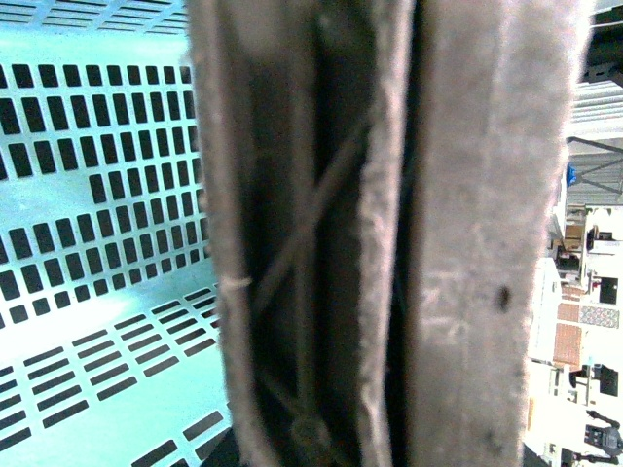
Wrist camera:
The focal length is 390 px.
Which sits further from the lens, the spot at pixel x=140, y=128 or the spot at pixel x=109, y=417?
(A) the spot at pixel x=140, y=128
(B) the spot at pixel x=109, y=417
(A) the spot at pixel x=140, y=128
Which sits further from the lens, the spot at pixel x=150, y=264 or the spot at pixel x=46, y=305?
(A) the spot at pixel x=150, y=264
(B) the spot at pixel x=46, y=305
(A) the spot at pixel x=150, y=264
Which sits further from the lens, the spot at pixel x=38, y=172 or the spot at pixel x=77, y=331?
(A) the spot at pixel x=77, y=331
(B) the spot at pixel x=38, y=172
(A) the spot at pixel x=77, y=331
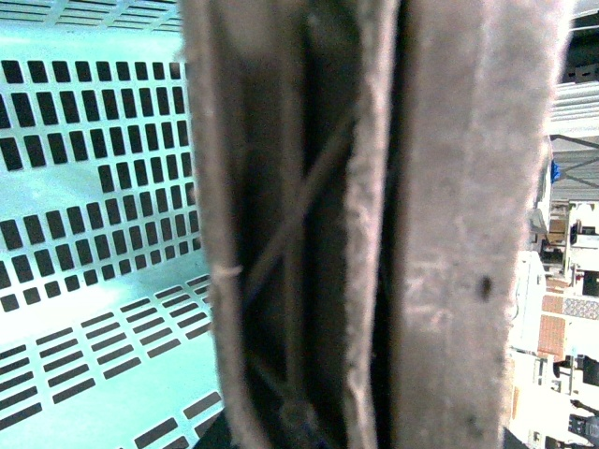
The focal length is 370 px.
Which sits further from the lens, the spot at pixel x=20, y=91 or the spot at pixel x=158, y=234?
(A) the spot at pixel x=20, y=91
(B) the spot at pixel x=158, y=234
(B) the spot at pixel x=158, y=234
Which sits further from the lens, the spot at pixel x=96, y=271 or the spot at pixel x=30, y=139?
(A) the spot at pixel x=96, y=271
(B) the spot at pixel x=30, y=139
(A) the spot at pixel x=96, y=271
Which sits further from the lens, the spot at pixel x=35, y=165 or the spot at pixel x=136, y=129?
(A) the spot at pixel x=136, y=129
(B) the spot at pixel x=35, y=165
(A) the spot at pixel x=136, y=129
